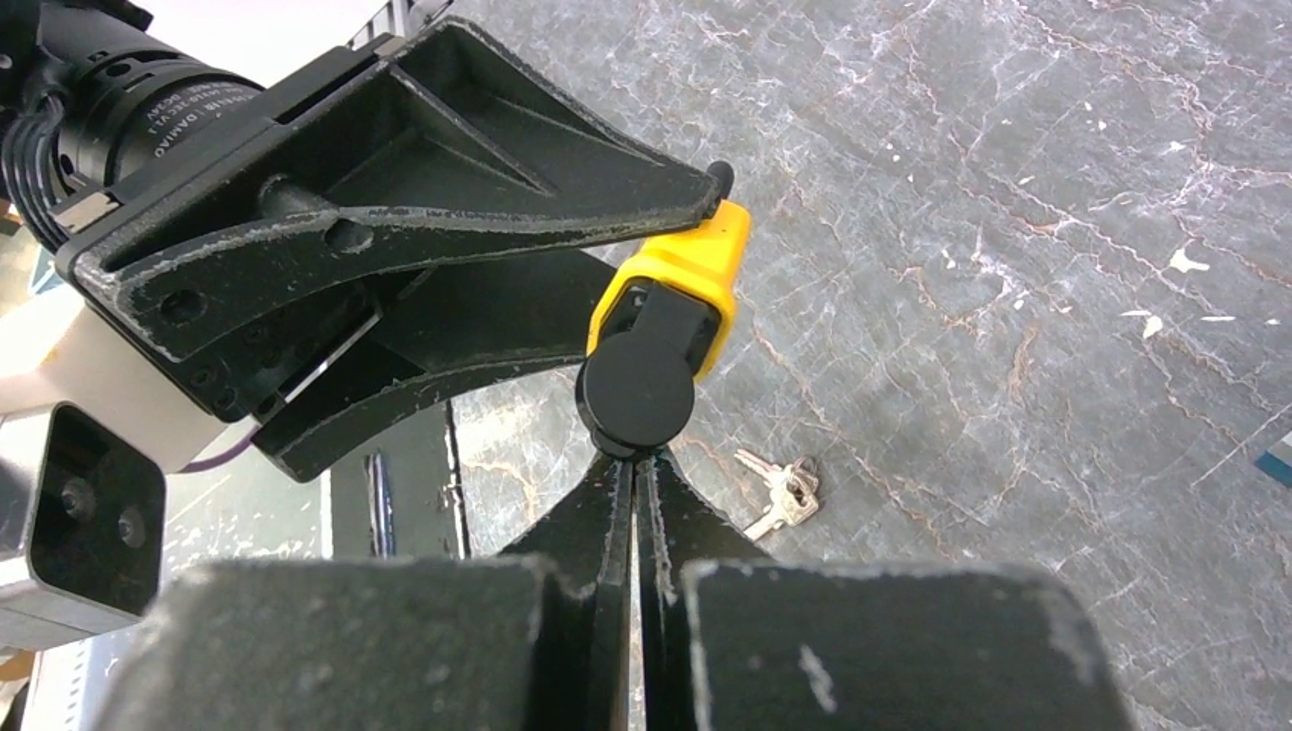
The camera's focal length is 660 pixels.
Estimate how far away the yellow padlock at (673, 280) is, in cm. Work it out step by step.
Real span ~ 2.6 cm
Endpoints: (620, 267), (734, 296)
Span in pixels = sqrt((734 - 620)**2 + (296 - 267)**2) = 118 px
Depth = focal length * real span / span in pixels = 660 * 2.6 / 118 = 14.5 cm
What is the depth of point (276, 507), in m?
0.49
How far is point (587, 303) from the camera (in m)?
0.20
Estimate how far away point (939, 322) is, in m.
0.27
